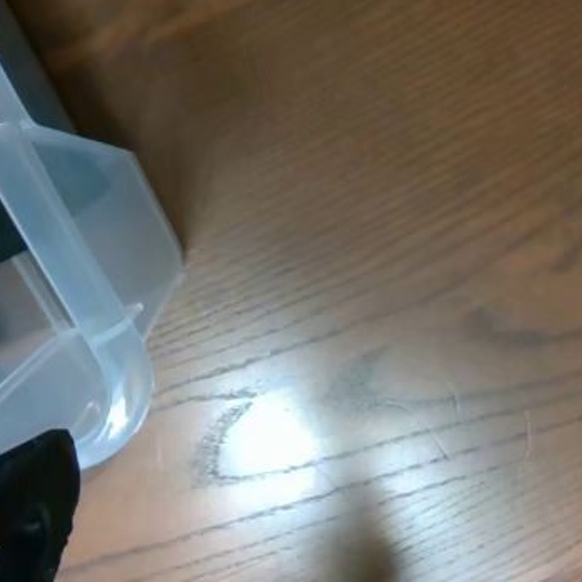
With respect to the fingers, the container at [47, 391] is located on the left.
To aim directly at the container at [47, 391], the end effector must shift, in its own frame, down.
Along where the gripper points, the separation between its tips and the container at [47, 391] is 6.3 in.
